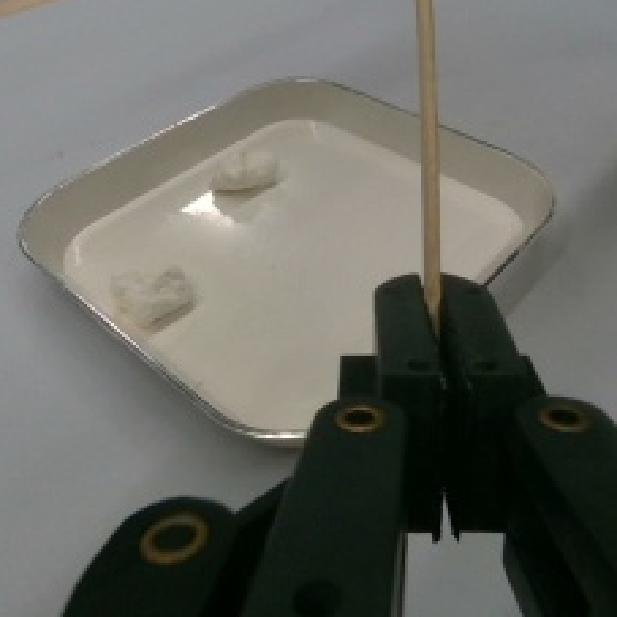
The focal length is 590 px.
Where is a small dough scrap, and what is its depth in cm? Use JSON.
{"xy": [153, 294], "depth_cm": 18.7}
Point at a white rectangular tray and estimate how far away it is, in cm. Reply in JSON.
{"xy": [284, 251], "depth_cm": 21.6}
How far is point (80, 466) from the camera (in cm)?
16.0
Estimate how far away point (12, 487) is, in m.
0.155
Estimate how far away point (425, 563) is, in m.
0.141
